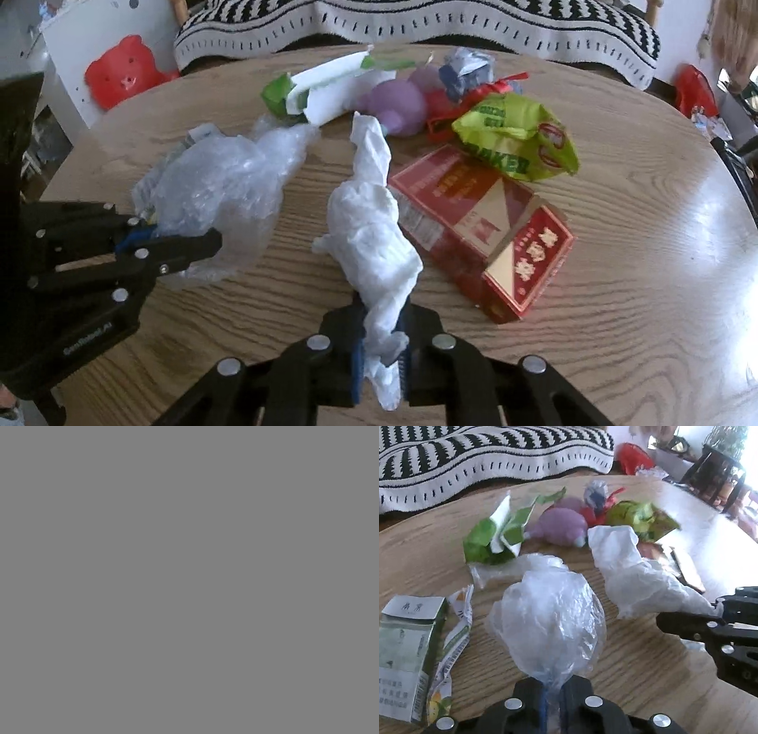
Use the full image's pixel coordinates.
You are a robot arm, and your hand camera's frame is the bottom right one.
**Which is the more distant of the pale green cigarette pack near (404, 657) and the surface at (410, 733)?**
pale green cigarette pack near (404, 657)

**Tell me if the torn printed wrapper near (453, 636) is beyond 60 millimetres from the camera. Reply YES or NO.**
YES

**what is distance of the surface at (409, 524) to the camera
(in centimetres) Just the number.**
25.1

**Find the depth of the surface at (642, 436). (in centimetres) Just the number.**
196.7

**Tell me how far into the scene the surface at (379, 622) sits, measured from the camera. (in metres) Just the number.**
0.140

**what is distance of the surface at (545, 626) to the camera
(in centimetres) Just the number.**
9.9

